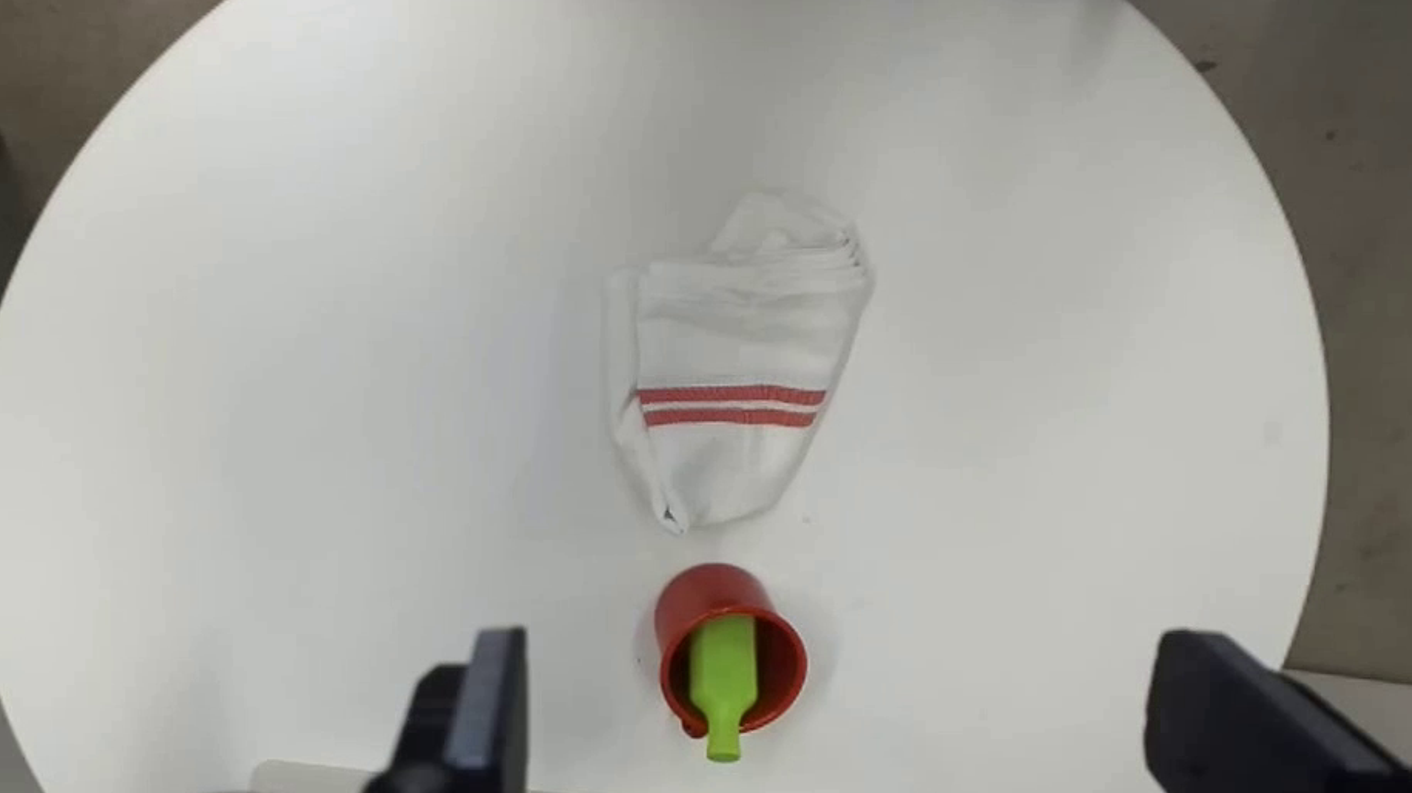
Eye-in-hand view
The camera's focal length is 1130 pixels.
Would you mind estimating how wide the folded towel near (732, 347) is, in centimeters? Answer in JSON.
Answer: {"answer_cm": 18.2}
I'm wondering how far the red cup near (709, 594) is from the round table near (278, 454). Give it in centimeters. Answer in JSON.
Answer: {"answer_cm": 28.8}
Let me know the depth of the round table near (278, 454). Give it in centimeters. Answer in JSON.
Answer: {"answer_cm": 71.9}
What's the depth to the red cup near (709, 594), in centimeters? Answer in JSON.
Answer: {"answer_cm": 72.2}
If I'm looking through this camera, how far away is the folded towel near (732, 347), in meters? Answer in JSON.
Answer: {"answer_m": 0.681}
